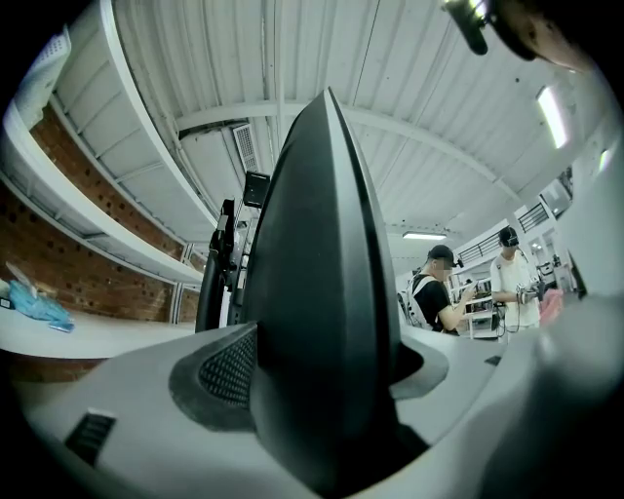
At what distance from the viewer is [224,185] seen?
1.53 metres

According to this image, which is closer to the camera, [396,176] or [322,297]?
[322,297]

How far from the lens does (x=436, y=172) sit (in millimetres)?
1585

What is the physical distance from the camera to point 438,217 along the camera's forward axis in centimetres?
256.4

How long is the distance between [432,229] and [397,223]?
1.11m

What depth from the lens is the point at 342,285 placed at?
7.8cm

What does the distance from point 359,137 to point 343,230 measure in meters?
1.80

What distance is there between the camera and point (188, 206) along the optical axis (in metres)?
0.82

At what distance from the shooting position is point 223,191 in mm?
1609

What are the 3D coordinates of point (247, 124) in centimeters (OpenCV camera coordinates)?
(-58.5, -112.4, 101.6)

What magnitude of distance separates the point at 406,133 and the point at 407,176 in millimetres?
838

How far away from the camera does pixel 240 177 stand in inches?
59.95

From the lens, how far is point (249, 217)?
215.6 centimetres

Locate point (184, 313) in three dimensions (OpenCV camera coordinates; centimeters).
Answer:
(-144.2, 72.7, 127.1)

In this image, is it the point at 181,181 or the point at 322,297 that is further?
the point at 181,181

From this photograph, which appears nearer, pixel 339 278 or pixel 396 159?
pixel 339 278

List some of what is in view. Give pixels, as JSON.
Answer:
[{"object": "column", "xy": [326, 293]}]

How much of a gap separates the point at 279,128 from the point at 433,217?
128.88 inches
